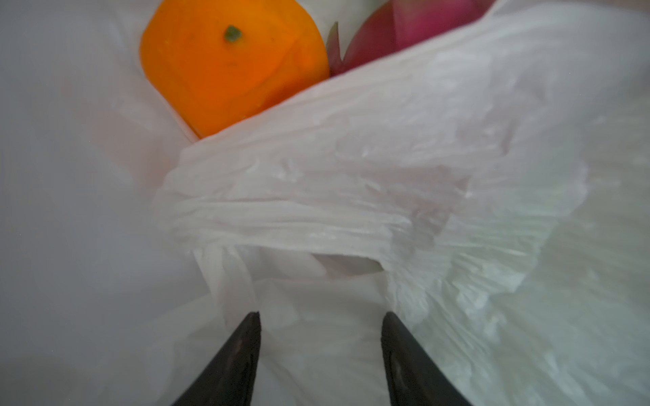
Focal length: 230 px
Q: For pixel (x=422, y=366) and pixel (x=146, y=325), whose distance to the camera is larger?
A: Pixel (x=146, y=325)
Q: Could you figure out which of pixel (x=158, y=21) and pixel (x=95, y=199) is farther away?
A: Pixel (x=95, y=199)
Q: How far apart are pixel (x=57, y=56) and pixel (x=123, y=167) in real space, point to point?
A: About 0.06 m
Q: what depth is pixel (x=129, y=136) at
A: About 0.12 m
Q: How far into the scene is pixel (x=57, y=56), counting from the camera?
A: About 0.11 m
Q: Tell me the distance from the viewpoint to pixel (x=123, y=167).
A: About 0.11 m
